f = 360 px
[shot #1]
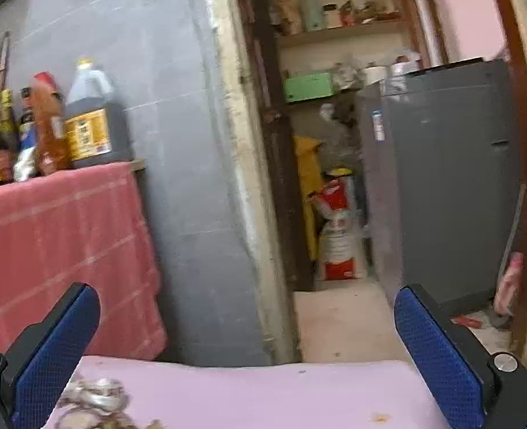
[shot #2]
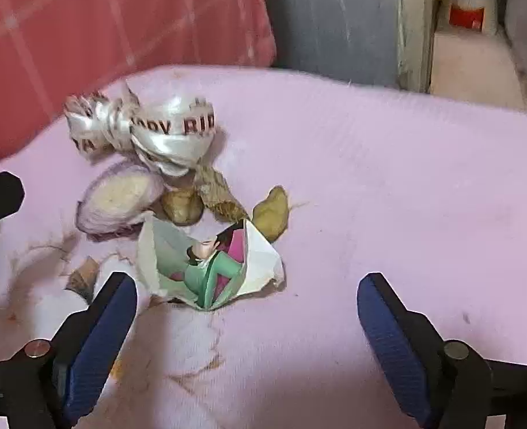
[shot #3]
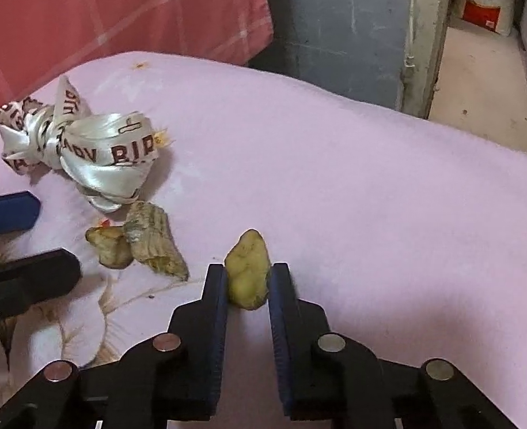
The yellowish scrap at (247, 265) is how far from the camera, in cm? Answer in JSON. {"value_cm": 12.3}
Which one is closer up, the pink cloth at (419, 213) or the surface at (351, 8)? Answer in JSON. {"value": "pink cloth at (419, 213)"}
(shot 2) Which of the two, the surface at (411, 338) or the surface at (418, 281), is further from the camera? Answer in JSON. {"value": "surface at (418, 281)"}
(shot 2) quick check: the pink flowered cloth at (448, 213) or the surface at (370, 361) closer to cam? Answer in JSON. {"value": "surface at (370, 361)"}
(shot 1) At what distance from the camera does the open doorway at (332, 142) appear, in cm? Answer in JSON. {"value_cm": 167.3}
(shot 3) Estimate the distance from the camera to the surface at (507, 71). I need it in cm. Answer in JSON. {"value_cm": 90.5}
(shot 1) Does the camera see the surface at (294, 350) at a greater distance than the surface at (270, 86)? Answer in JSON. {"value": false}
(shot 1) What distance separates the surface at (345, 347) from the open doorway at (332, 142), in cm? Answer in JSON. {"value_cm": 95.6}
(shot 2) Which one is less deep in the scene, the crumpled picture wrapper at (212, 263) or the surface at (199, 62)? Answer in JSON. {"value": "crumpled picture wrapper at (212, 263)"}
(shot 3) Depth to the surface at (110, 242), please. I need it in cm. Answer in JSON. {"value_cm": 12.9}
